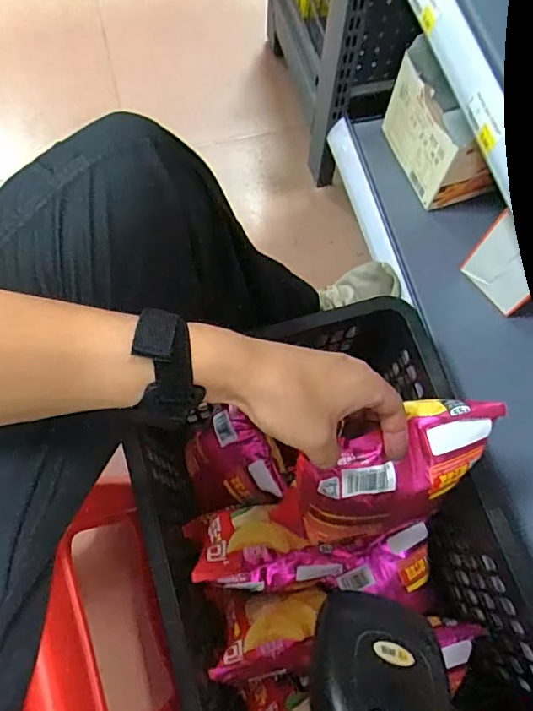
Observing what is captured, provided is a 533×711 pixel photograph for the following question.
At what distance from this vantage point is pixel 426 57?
0.693 metres

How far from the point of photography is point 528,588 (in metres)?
0.570

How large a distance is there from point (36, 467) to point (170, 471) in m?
0.377

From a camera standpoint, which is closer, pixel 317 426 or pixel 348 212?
pixel 317 426

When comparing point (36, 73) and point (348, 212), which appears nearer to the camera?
point (348, 212)

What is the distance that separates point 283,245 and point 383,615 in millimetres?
746

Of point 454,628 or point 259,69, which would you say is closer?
point 454,628

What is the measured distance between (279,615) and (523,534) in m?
0.293

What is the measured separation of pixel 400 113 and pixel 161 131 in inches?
19.62

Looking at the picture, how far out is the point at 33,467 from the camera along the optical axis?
0.317 meters

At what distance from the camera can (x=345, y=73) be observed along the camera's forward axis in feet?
2.442

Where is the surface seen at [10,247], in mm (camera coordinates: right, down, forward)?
(-154, -65, 313)

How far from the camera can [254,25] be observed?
109.5 centimetres

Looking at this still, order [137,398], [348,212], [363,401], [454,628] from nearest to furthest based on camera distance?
[137,398] → [363,401] → [454,628] → [348,212]

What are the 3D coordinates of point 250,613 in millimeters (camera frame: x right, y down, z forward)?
(-17, 278, 561)

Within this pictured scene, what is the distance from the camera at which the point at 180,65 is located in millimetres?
1057

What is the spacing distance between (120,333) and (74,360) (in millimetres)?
27

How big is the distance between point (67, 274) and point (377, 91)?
0.715 metres

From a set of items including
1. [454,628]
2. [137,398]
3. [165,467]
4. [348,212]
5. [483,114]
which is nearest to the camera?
[137,398]

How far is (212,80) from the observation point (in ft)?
3.454

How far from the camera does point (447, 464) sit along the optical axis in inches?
15.38

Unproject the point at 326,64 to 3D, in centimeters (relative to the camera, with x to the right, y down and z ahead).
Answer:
(9.1, -44.0, 78.8)

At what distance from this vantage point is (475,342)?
72.6cm
